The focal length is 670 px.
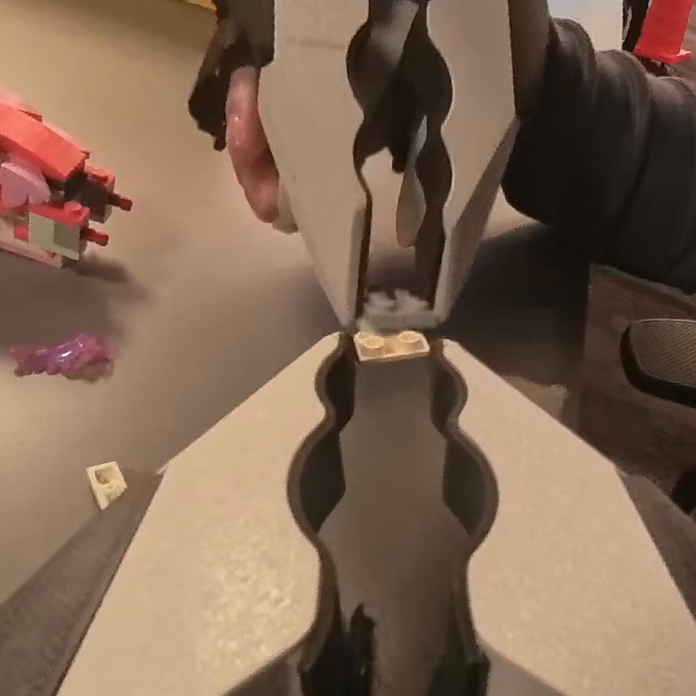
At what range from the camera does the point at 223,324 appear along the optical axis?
9.97 inches

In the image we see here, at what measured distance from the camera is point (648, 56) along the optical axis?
10.700 ft

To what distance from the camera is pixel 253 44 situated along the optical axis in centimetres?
17.4

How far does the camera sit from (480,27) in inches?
7.60

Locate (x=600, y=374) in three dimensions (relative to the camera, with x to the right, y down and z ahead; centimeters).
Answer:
(53.5, 5.9, 136.7)

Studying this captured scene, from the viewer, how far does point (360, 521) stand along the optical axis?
20.3 centimetres

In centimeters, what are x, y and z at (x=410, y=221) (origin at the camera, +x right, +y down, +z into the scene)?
(2.1, -3.9, 21.9)

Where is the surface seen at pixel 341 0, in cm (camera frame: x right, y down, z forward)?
(0.0, -8.8, 18.3)

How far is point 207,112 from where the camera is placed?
0.209 metres

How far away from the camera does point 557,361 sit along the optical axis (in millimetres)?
290

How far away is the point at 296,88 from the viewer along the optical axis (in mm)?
171

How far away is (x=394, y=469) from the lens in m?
0.222
